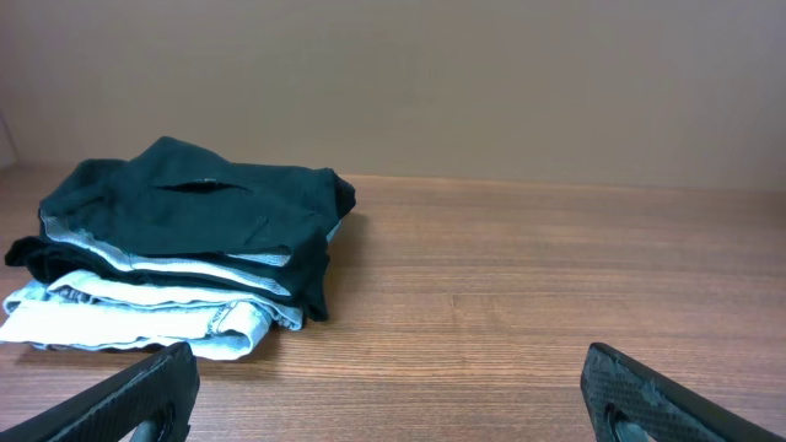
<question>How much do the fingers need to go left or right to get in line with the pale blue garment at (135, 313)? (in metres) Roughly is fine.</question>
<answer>Left: 0.20 metres.</answer>
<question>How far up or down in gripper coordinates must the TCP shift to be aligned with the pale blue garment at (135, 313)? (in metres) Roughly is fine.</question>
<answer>Down: 0.12 metres.</answer>
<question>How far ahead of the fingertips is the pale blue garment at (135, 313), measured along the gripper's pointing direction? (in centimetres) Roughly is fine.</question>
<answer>17 centimetres.</answer>
